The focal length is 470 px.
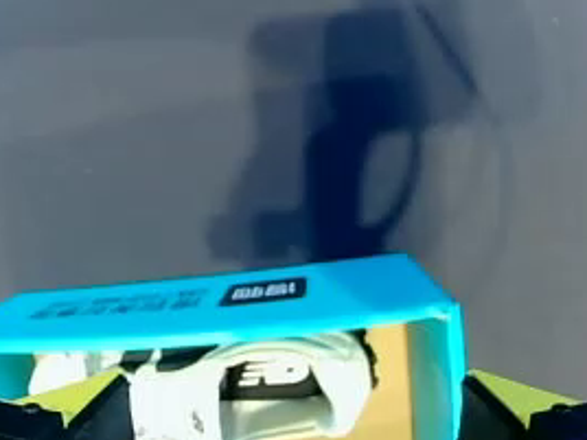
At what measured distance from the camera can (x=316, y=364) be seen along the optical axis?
28.1 cm

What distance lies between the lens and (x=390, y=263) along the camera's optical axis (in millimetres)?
341

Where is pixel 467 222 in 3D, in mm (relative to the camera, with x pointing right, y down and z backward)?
(145, 3, -367)

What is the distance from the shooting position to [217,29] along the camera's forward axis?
1.177ft

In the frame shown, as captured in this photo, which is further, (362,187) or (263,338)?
(362,187)

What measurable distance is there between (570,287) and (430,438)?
7.46 inches

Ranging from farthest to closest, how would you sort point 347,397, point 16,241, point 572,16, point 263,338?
point 16,241
point 572,16
point 347,397
point 263,338

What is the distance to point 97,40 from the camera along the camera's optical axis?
36.4 cm

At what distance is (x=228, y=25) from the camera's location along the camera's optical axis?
358 mm

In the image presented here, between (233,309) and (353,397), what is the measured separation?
0.305 ft

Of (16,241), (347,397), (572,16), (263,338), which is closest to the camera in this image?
(263,338)

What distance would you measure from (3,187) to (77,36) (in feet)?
0.525

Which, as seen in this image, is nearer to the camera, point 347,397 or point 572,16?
point 347,397

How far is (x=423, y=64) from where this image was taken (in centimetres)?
35.4

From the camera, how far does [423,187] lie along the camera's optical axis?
366mm

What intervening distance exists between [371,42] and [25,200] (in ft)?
1.118

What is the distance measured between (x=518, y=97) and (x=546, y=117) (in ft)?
0.106

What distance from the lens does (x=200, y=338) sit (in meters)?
0.243

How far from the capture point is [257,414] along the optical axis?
325mm

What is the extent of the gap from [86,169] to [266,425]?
0.259 meters

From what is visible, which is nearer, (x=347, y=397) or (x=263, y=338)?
(x=263, y=338)

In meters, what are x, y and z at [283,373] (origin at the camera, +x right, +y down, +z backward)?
(-0.008, 0.116, -0.339)

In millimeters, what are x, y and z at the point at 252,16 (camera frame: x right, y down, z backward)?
(-34, -168, -356)
